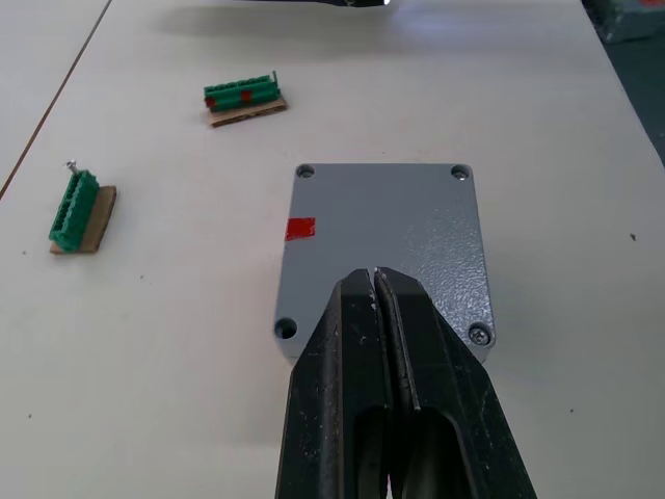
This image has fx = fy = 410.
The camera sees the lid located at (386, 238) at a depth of 5.4 in.
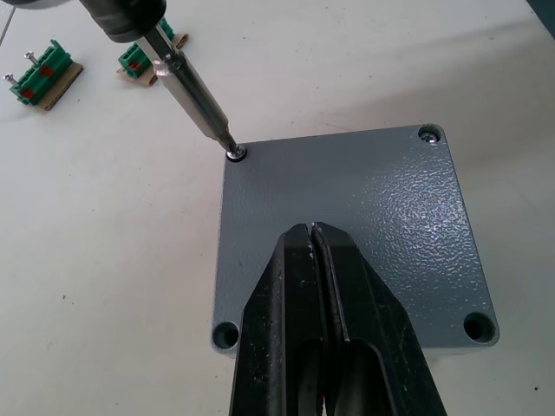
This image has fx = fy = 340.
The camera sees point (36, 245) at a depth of 7.5 in.
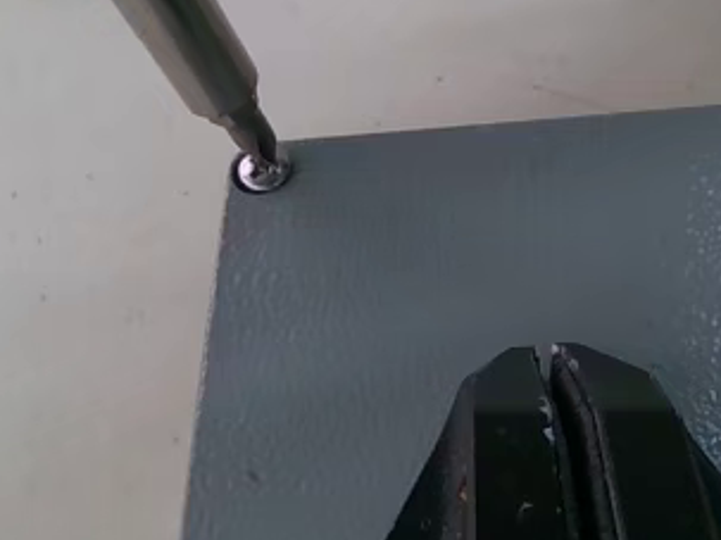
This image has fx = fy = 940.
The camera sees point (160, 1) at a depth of 4.0 in.
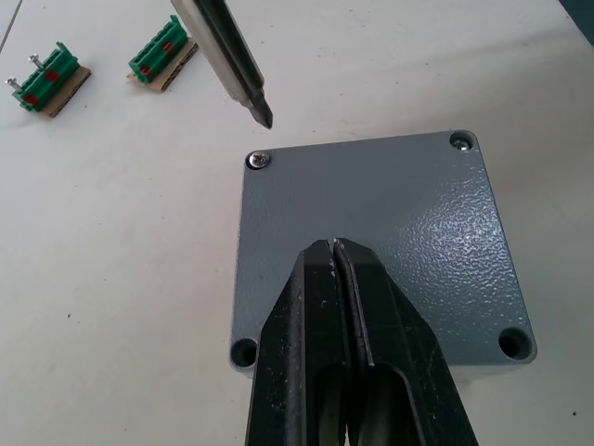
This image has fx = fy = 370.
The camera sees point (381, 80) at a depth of 8.5 in.
